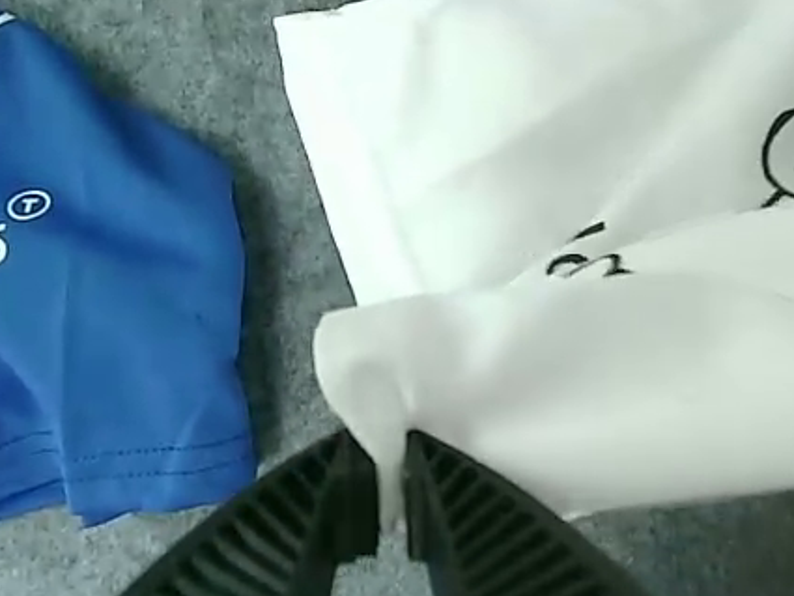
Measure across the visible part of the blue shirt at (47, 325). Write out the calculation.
Real span: about 14.7 cm
Edges: (47, 36), (47, 507)
Span in pixels = 507 - 36 = 471 px
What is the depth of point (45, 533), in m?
0.275
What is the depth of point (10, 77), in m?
0.255
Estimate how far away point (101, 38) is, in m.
0.272
